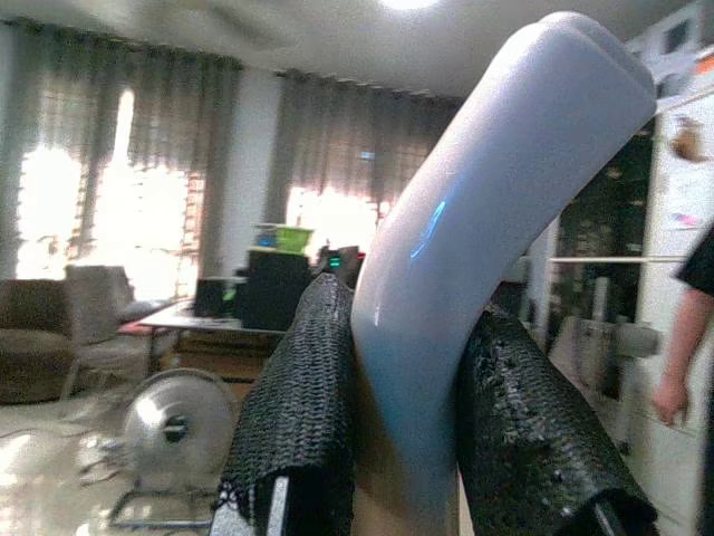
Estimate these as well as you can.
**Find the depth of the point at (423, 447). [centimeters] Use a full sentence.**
Measured from the camera, the point at (423, 447) is 7.5 cm away.

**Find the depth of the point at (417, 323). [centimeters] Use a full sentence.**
Measured from the camera, the point at (417, 323) is 7.2 cm away.

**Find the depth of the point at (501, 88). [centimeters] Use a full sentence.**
Measured from the camera, the point at (501, 88) is 7.4 cm away.

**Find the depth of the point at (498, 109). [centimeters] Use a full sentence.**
Measured from the camera, the point at (498, 109) is 7.3 cm away.

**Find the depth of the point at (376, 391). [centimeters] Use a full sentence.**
Measured from the camera, the point at (376, 391) is 7.5 cm away.

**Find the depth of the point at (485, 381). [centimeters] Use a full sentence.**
Measured from the camera, the point at (485, 381) is 6.7 cm away.

